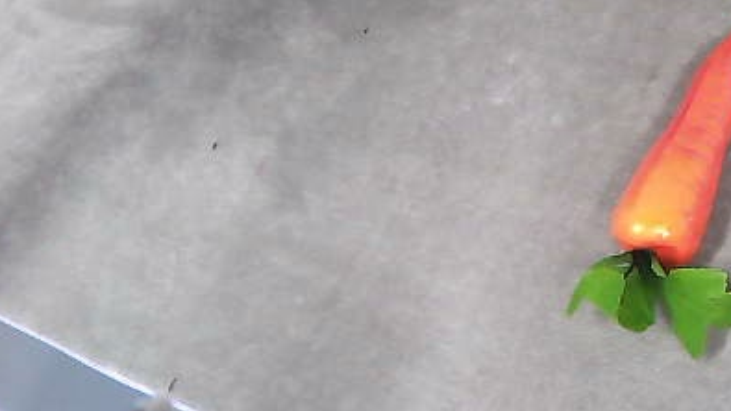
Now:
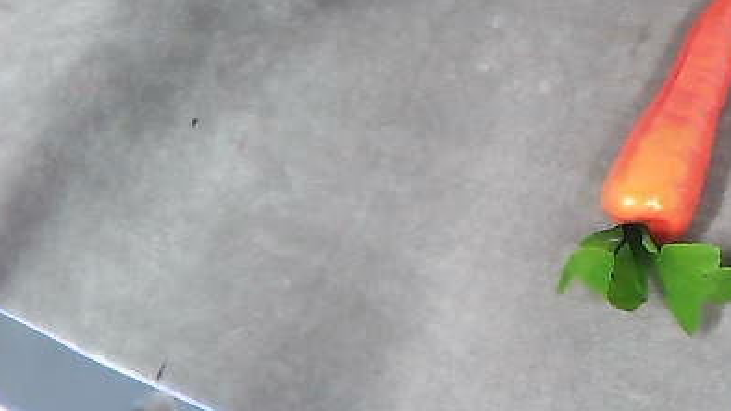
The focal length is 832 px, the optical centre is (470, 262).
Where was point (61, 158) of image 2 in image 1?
[81, 177]
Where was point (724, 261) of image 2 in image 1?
[730, 286]
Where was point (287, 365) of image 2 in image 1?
[298, 382]
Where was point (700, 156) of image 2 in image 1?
[707, 187]
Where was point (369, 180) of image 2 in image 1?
[384, 205]
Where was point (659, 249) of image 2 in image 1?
[668, 273]
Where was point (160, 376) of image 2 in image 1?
[170, 390]
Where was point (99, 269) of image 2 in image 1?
[114, 285]
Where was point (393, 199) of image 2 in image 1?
[407, 223]
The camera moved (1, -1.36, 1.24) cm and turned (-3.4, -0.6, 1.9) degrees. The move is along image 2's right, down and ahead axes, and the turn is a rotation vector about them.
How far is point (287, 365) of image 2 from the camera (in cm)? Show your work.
Match in image 1: (298, 382)
Lens distortion: small
With the camera's turn undone = (298, 382) rotated by (3.4, 0.6, -1.9) degrees = (311, 337)
Disparity in y = 337 - 365 = -28 px
Pixels from centre = 337 - 262 = 75 px
Depth = (focal length * move down - pixels from centre * move ahead) / disparity = (832 * (-1.36) - 75 * 1.24) / (-28) = (-1131.52 - 93) / (-28) = -1224.52 / (-28) = 43.7 cm
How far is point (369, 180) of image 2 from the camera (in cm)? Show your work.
Match in image 1: (384, 205)
Lens distortion: small
With the camera's turn undone = (384, 205) rotated by (3.4, 0.6, -1.9) degrees = (390, 158)
Disparity in y = 158 - 180 = -22 px
Pixels from centre = 158 - 262 = -104 px
Depth = (focal length * move down - pixels from centre * move ahead) / disparity = (832 * (-1.36) - (-104) * 1.24) / (-22) = (-1131.52 - (-128.96)) / (-22) = -1002.56 / (-22) = 45.6 cm
